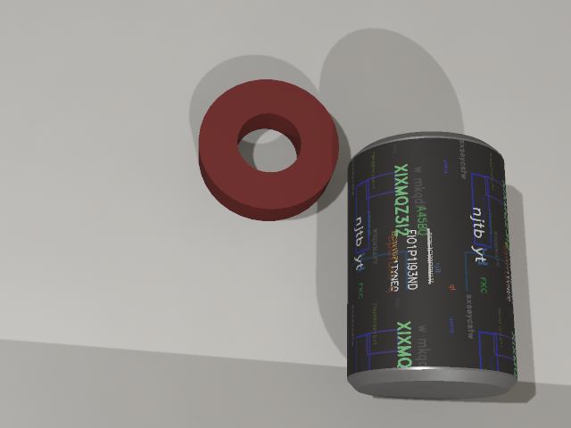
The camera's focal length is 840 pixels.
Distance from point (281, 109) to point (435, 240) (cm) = 11.7
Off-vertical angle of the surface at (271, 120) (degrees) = 0
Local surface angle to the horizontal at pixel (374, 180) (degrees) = 52
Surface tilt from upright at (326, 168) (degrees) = 90
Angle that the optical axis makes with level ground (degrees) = 70
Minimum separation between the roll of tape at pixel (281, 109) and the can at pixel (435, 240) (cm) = 0.8
